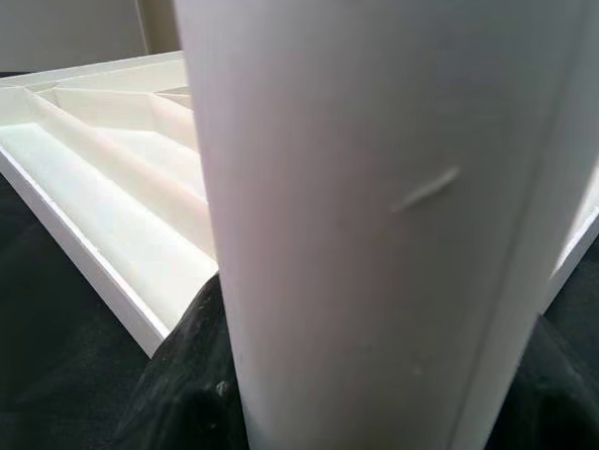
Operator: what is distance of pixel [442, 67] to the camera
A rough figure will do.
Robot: Around 4 centimeters
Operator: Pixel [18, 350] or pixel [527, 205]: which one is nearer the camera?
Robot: Pixel [527, 205]
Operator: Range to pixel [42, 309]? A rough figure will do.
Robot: Around 17 centimeters
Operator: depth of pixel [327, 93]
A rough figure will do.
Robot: Around 5 centimeters
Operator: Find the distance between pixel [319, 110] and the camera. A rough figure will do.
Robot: Around 5 centimeters
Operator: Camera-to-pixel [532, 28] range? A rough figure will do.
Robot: Around 4 centimeters
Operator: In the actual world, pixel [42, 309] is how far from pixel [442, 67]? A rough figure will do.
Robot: Around 19 centimeters
